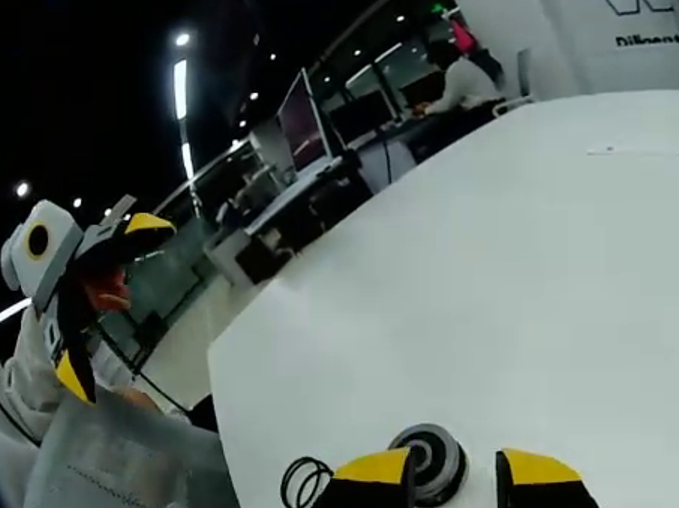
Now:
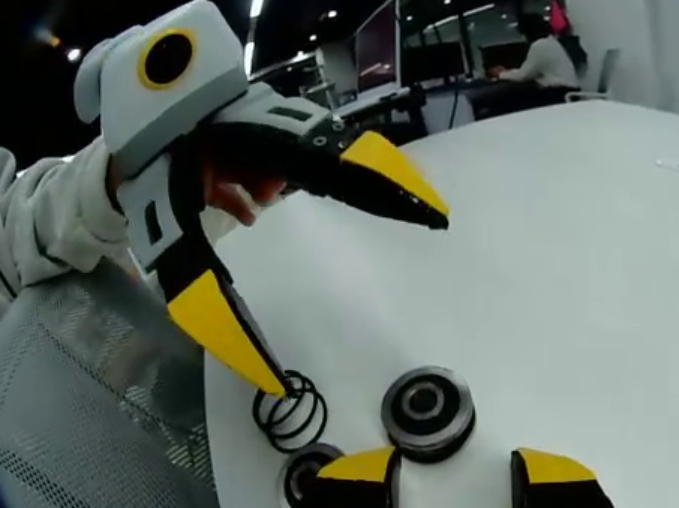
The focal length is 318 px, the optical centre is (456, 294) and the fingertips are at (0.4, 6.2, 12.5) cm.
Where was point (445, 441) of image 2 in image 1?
[441, 485]
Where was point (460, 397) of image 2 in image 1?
[446, 447]
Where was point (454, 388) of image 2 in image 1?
[440, 440]
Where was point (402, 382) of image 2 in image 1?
[397, 442]
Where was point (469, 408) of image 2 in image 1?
[456, 453]
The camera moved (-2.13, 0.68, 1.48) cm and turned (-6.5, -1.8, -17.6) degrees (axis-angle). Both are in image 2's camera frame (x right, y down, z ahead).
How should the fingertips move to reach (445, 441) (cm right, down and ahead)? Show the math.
Same point in image 1: (441, 485)
Lens distortion: too large to triangulate
Depth by eye: about 12.1 cm
Right of the camera: about -0.4 cm
Down from the camera: about 6.0 cm
From the fingertips = (right, down, depth) - fingertips = (-0.4, 6.0, 12.1) - (0.4, 6.2, 12.5) = (-0.8, -0.2, -0.4) cm
Would the fingertips close on that exact spot? yes
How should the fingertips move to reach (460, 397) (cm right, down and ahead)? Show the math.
Same point in image 1: (446, 447)
Lens distortion: too large to triangulate
Depth by eye: about 13.2 cm
Right of the camera = (x - centre x) * depth / focal length = (460 - 456) * 13.2 / 318 = 0.2 cm
Down from the camera = (y - centre y) * depth / focal length = (397 - 294) * 13.2 / 318 = 4.3 cm
From the fingertips = (right, down, depth) - fingertips = (0.2, 4.3, 13.2) - (0.4, 6.2, 12.5) = (-0.2, -1.9, 0.7) cm
Would the fingertips close on that exact spot? maybe
